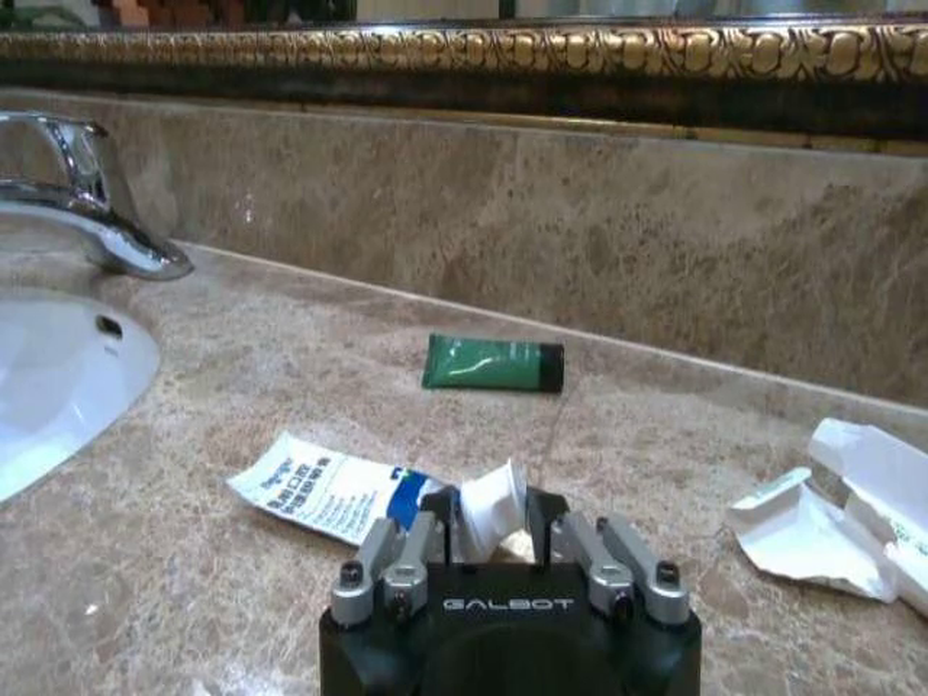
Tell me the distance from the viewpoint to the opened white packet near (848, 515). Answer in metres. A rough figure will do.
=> 0.23 metres
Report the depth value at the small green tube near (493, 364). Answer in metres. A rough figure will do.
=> 0.34 metres
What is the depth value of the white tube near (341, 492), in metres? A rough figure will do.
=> 0.25 metres
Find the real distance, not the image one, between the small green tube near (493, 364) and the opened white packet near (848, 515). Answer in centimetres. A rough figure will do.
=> 21 centimetres
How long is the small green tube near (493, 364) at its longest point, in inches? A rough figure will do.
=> 4 inches
